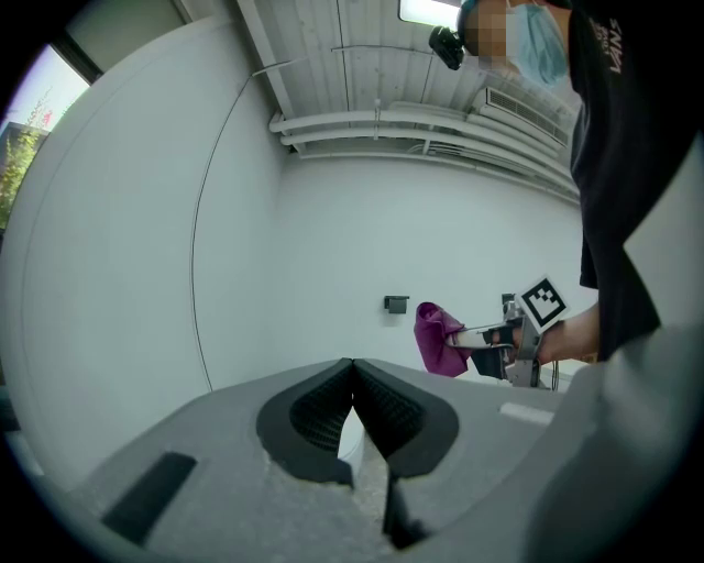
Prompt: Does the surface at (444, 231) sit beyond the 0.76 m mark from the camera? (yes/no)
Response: yes

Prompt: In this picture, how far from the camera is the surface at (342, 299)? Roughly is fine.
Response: From where the picture was taken, the surface at (342, 299) is about 1.3 m away.

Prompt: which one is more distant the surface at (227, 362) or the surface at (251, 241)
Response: Checking the surface at (227, 362) against the surface at (251, 241), the farther from the camera turns out to be the surface at (251, 241).

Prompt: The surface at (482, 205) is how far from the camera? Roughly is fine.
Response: Relative to the camera, the surface at (482, 205) sits at a depth of 1.4 m.

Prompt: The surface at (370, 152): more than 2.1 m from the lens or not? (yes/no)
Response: no

